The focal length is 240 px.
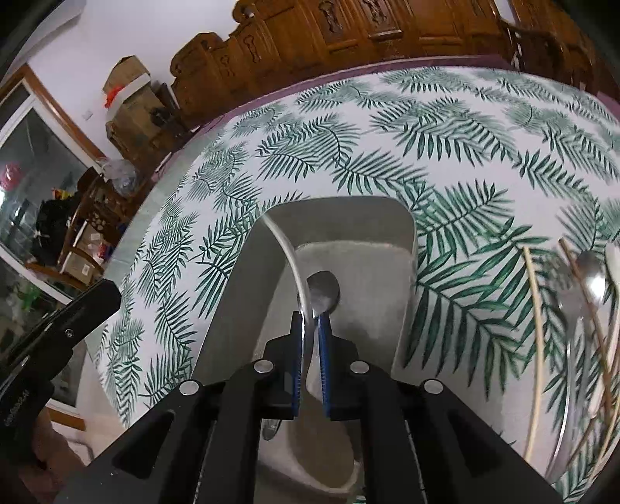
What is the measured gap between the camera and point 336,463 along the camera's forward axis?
0.382 feet

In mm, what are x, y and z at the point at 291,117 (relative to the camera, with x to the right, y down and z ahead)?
(-36, -294, 424)

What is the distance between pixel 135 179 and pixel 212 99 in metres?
0.80

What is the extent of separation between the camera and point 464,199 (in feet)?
0.57

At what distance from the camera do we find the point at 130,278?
1.293 feet

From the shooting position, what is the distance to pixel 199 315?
24.2 centimetres

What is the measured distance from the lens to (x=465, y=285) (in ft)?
0.47

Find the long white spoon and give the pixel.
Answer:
(289, 252)

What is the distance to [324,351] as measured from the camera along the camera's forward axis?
9.1cm

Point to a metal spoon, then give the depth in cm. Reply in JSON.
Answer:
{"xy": [323, 290], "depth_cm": 18.5}

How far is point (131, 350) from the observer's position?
0.28 metres

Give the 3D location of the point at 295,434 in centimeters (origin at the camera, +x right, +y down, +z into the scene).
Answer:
(-1.0, 12.3, 13.8)

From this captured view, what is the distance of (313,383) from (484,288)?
140 millimetres

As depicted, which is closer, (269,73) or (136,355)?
(136,355)

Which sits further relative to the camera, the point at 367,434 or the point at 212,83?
the point at 212,83

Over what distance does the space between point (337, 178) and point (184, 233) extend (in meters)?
0.26

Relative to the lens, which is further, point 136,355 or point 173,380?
point 136,355

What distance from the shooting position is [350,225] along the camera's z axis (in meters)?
0.18

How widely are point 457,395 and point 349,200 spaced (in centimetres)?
14.9

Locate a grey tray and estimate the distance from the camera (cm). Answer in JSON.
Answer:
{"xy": [337, 206], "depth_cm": 16.8}
